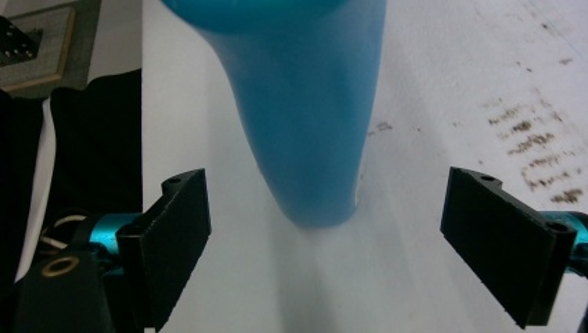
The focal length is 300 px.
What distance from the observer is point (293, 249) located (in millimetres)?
167

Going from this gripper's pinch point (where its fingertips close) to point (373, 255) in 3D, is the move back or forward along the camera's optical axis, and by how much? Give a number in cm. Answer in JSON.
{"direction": "forward", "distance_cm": 4.8}

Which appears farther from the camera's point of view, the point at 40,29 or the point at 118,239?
the point at 40,29

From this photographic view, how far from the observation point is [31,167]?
0.994ft

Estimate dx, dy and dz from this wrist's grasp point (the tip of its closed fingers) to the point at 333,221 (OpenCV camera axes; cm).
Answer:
(1.2, 2.3, 4.8)

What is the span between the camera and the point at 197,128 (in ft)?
0.688

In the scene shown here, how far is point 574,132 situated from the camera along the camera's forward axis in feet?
0.570

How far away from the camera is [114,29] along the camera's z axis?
47.15 inches

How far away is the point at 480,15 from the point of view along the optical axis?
219 mm

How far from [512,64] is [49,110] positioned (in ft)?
1.464

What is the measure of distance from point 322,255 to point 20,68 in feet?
4.909

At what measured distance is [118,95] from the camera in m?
0.355

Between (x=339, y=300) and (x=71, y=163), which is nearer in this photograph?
(x=339, y=300)

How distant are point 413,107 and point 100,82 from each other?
363 millimetres

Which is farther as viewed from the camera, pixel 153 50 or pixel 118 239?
pixel 153 50

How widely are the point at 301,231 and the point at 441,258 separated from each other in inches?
2.93

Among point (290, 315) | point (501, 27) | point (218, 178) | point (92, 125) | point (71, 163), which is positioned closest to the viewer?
point (290, 315)

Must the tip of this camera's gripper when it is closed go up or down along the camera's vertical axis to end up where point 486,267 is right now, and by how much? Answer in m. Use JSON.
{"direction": "down", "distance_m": 0.022}

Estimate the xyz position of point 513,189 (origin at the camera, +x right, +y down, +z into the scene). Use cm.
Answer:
(12.1, 1.3, 16.5)

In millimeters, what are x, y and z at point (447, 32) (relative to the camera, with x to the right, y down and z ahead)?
(111, -96, 217)

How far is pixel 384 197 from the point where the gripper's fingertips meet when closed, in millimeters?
75

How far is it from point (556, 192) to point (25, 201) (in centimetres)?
41.6

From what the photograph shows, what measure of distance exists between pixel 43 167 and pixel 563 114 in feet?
1.434

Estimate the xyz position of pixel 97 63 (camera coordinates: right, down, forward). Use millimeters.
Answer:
(-740, -389, 1131)

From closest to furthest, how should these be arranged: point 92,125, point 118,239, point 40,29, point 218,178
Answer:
point 118,239
point 218,178
point 92,125
point 40,29

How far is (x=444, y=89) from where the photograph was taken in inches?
7.75

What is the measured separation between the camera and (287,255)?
0.166 metres
